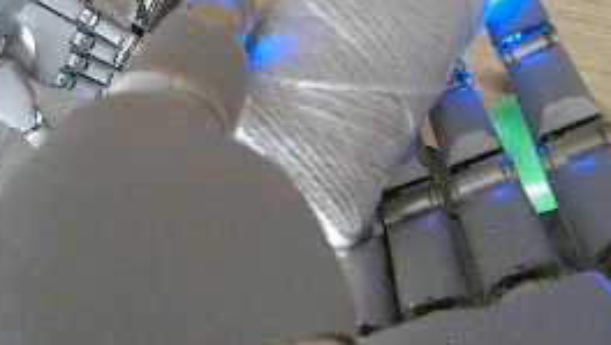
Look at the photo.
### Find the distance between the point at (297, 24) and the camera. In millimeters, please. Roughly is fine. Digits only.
108

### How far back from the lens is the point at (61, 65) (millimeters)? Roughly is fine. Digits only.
475

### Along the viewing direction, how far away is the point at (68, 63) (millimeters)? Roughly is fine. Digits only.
480

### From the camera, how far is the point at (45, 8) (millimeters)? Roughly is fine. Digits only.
448

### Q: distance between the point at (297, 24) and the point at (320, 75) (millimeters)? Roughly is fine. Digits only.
11

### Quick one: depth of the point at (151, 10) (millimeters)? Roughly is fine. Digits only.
579

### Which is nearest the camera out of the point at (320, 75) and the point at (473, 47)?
point at (320, 75)

